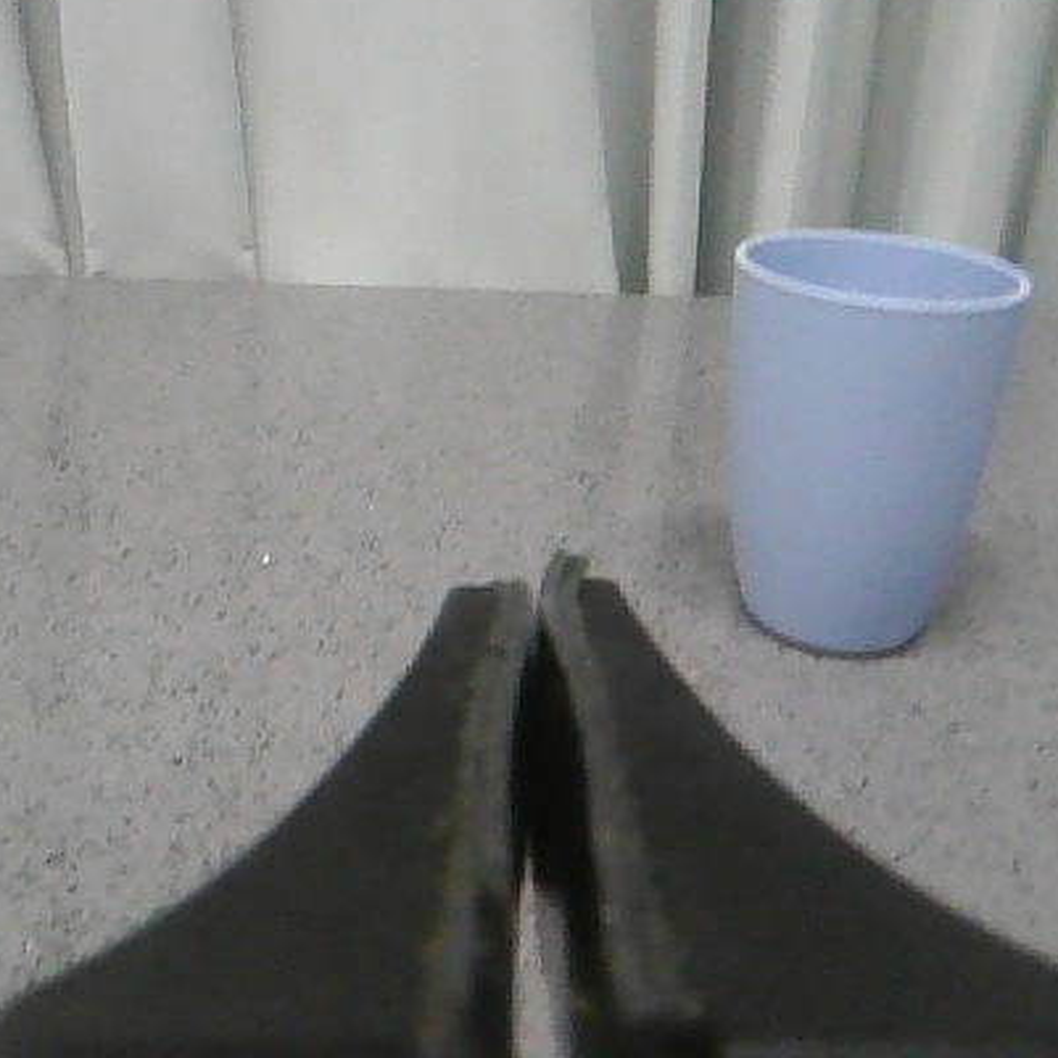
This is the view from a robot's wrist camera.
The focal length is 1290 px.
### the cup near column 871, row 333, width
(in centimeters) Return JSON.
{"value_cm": 6.7}

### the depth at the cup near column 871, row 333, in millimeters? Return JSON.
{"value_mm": 323}

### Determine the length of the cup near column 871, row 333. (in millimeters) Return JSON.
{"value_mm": 124}

